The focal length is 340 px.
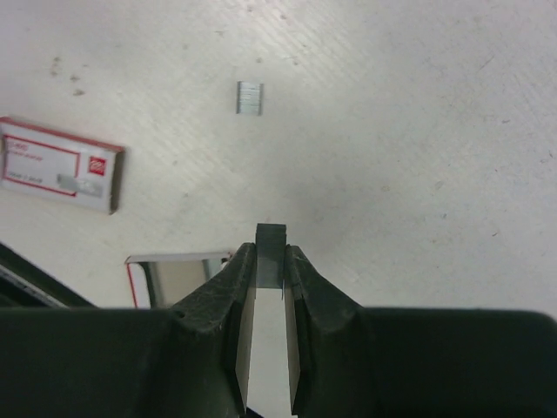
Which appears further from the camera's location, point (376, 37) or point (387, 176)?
point (387, 176)

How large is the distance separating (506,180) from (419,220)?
0.186ft

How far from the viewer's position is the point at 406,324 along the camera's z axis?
0.033 metres

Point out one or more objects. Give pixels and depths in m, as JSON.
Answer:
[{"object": "red-and-white box", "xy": [61, 165], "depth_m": 0.191}, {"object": "loose strip", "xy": [250, 97], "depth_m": 0.191}]

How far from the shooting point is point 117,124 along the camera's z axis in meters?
0.195

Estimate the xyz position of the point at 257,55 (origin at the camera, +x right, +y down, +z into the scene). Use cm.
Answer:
(-1.1, -8.2, 18.4)

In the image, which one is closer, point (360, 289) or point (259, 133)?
point (259, 133)

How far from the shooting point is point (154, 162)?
20.3cm

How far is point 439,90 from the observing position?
19.1cm

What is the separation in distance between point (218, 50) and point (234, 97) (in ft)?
0.085

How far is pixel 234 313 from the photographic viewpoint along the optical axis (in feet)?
0.245

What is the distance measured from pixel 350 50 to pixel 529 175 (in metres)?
0.135

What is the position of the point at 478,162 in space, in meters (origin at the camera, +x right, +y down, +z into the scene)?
(0.122, -0.027, 0.205)

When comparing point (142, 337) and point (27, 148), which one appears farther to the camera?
point (27, 148)

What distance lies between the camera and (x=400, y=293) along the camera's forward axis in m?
0.235

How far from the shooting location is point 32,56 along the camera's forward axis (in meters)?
0.183

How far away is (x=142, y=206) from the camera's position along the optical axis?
8.34 inches

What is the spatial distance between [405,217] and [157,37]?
0.581ft
